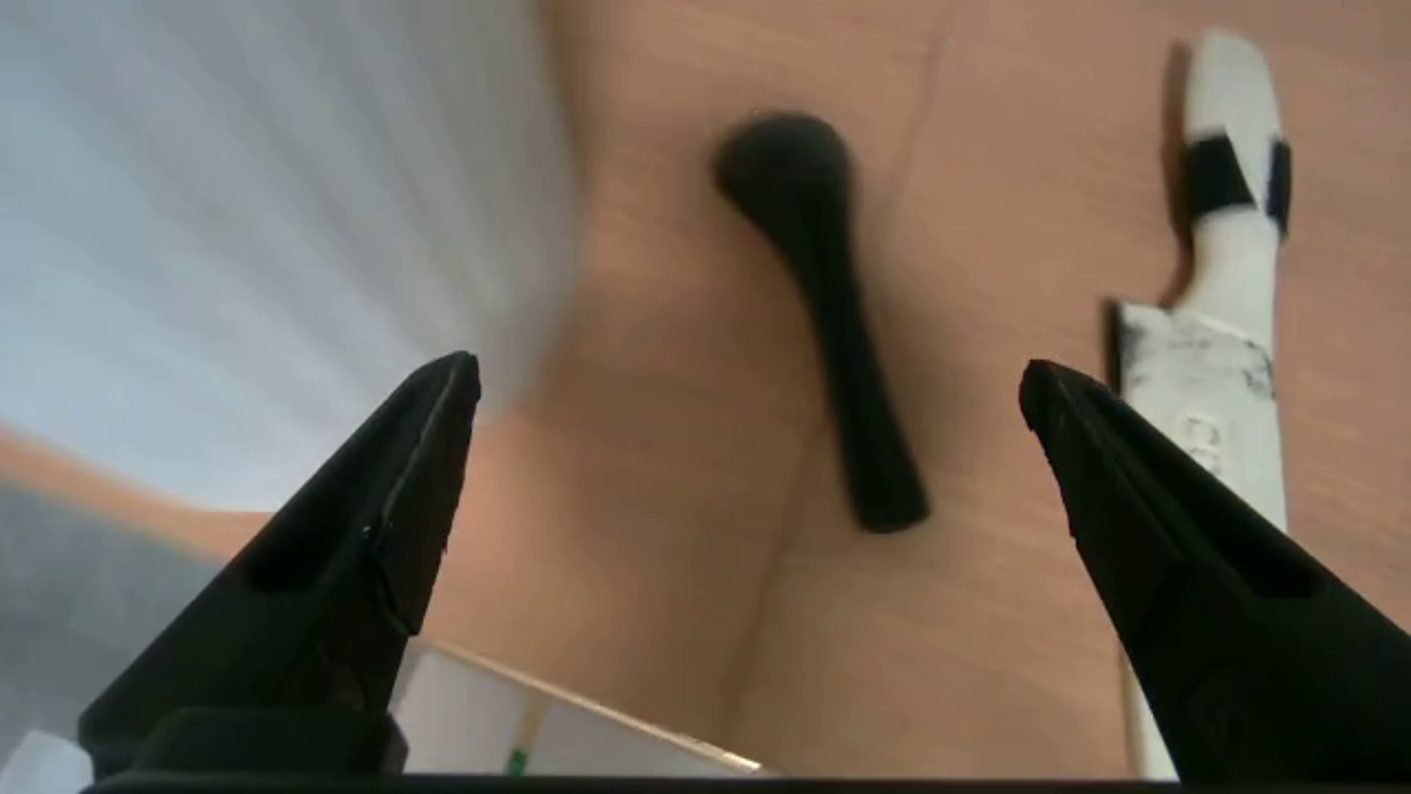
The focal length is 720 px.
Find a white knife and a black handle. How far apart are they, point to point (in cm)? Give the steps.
White knife: pixel (1198, 349), depth ~ 23.0 cm
Black handle: pixel (781, 162), depth ~ 24.7 cm
Difference in the image plane ~ 14.9 cm
Depth difference = 24.7 - 23.0 = 1.7 cm
Distance = sqrt(difference in the image plane**2 + depth difference**2) = sqrt(14.9**2 + 1.7**2) = 15.0 cm
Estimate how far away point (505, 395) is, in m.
0.226
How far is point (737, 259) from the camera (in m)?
0.248
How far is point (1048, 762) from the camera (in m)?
0.197
